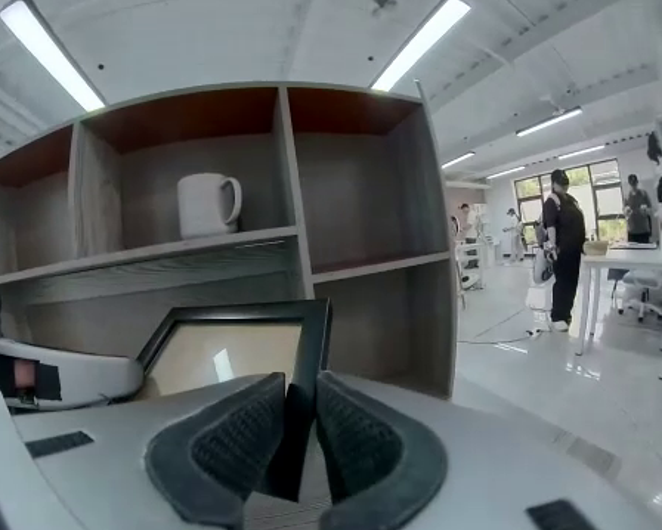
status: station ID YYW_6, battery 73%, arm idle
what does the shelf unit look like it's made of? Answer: It looks like grey wood or wood-grain board.
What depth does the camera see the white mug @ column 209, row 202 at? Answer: It's roughly 26.7 centimetres from the lens.
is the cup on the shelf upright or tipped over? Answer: upright
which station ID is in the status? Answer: The station ID is YYW_6.
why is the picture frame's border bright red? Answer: The frame's border is actually black, not red.
